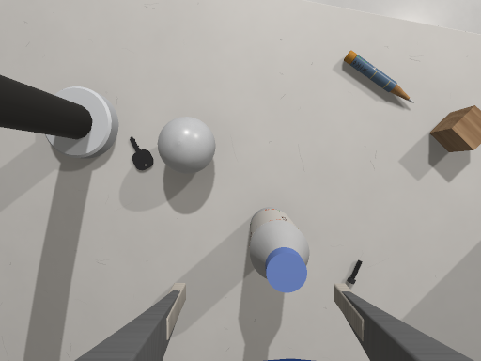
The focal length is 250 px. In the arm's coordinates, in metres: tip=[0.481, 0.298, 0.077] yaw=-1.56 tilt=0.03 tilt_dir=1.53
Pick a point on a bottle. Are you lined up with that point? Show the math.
Bottle: pixel (278, 243)
Going straight down, the gripper lands at: (256, 252)
Offset right in the picture ≈ 0.018 m
Offset up in the picture ≈ 0.012 m
Picture right, in the arm's axes = (cos(yaw), sin(yaw)) = (cos(-1.56), sin(-1.56)) = (0.011, -1.000)
Picture up, in the arm's axes = (-sin(yaw), cos(yaw)) = (1.000, 0.011)
Move = offset right · picture right + offset up · picture up = 0.018 · (0.011, -1.000) + 0.012 · (1.000, 0.011) = (0.012, -0.018) m
New position = tip + move = (0.481, 0.298) + (0.012, -0.018) = (0.493, 0.280) m
Distance to move = √(0.012² + (-0.018)²) = 0.022 m
Lined up (within 0.02 m)? 0.022 ≥ 0.02, so no
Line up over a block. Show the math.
Block: pixel (459, 130)
Going straight down, the gripper lands at: (256, 252)
Offset right in the picture ≈ 0.231 m
Offset up in the picture ≈ 0.117 m
Picture right, in the arm's axes = (cos(yaw), sin(yaw)) = (cos(-1.56), sin(-1.56)) = (0.011, -1.000)
Picture up, in the arm's axes = (-sin(yaw), cos(yaw)) = (1.000, 0.011)
Move = offset right · picture right + offset up · picture up = 0.231 · (0.011, -1.000) + 0.117 · (1.000, 0.011) = (0.120, -0.230) m
New position = tip + move = (0.481, 0.298) + (0.120, -0.230) = (0.601, 0.068) m
Distance to move = √(0.120² + (-0.230)²) = 0.259 m
Lined up before the move (within 0.02 m)? 0.259 ≥ 0.02, so no
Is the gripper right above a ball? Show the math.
Ball: pixel (186, 145)
Going straight down, the gripper lands at: (256, 252)
Offset right in the picture ≈ -0.073 m
Offset up in the picture ≈ 0.098 m
Picture right, in the arm's axes = (cos(yaw), sin(yaw)) = (cos(-1.56), sin(-1.56)) = (0.011, -1.000)
Picture up, in the arm's axes = (-sin(yaw), cos(yaw)) = (1.000, 0.011)
Move = offset right · picture right + offset up · picture up = -0.073 · (0.011, -1.000) + 0.098 · (1.000, 0.011) = (0.097, 0.074) m
New position = tip + move = (0.481, 0.298) + (0.097, 0.074) = (0.578, 0.372) m
Distance to move = √(0.097² + 0.074²) = 0.122 m
Lined up (within 0.02 m)? 0.122 ≥ 0.02, so no
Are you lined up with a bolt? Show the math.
Bolt: pixel (354, 273)
Going straight down, the gripper lands at: (256, 252)
Offset right in the picture ≈ 0.129 m
Offset up in the picture ≈ -0.060 m
Picture right, in the arm's axes = (cos(yaw), sin(yaw)) = (cos(-1.56), sin(-1.56)) = (0.011, -1.000)
Picture up, in the arm's axes = (-sin(yaw), cos(yaw)) = (1.000, 0.011)
Move = offset right · picture right + offset up · picture up = 0.129 · (0.011, -1.000) + (-0.060) · (1.000, 0.011) = (-0.059, -0.130) m
New position = tip + move = (0.481, 0.298) + (-0.059, -0.130) = (0.422, 0.168) m
Distance to move = √((-0.059)² + (-0.130)²) = 0.143 m
Lined up (within 0.02 m)? 0.143 ≥ 0.02, so no
